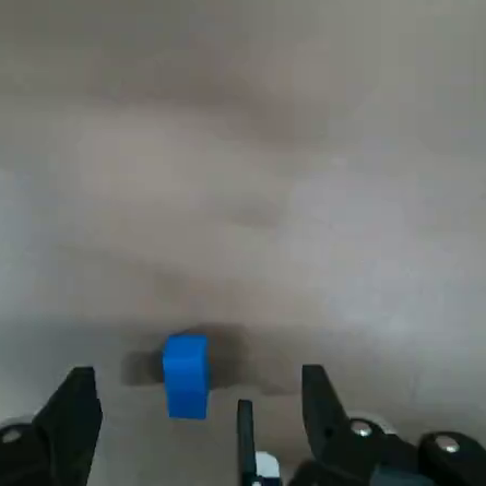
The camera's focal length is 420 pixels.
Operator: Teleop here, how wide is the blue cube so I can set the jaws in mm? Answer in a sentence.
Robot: The blue cube measures 21 mm across.
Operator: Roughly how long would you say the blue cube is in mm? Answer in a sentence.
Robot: At its longest, the blue cube measures roughly 39 mm.
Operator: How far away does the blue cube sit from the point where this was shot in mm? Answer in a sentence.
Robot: Measured from the camera, the blue cube is 197 mm away.
